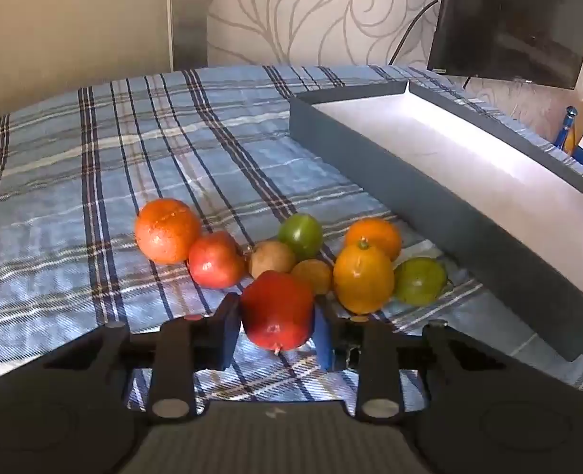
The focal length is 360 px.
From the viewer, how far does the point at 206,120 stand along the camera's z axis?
1.108 ft

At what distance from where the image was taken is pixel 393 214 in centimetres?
24.7

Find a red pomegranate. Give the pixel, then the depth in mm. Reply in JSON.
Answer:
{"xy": [277, 308], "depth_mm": 140}

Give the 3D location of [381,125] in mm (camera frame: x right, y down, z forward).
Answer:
(95, -116, 353)

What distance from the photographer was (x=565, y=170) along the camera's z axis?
10.04 inches

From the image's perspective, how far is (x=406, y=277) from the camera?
18.2 cm

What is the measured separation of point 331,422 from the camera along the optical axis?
5.7 cm

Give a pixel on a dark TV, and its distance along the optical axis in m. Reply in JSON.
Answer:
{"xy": [510, 1], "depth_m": 0.578}

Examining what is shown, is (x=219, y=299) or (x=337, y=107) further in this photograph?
(x=337, y=107)

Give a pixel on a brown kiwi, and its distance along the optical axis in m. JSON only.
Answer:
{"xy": [271, 258], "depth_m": 0.183}

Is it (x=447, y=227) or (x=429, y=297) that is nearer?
(x=429, y=297)

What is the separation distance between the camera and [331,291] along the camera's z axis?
0.183 metres

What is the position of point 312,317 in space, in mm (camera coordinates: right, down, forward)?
(9, 33, 144)

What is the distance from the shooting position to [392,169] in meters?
0.230

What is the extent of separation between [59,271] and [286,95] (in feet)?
1.053

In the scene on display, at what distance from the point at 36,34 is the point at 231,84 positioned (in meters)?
0.291

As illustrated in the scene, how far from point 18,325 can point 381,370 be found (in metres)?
0.186

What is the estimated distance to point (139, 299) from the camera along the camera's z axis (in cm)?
17.7

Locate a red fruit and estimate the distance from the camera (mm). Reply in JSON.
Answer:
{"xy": [215, 259], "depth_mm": 175}

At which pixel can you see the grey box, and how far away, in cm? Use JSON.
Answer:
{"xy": [458, 168], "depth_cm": 30.4}

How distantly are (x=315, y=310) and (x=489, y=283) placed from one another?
0.124 meters

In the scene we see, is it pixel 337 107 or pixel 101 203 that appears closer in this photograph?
pixel 101 203
